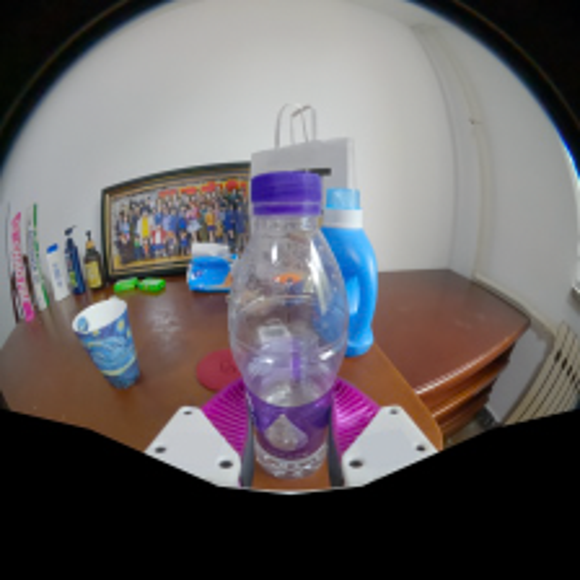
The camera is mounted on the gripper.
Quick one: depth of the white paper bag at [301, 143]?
about 40.6 cm
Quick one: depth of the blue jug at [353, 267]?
about 28.5 cm
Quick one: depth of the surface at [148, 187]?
about 58.9 cm
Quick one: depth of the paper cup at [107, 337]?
about 19.6 cm
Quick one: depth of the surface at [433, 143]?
about 73.2 cm
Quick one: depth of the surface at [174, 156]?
about 60.2 cm
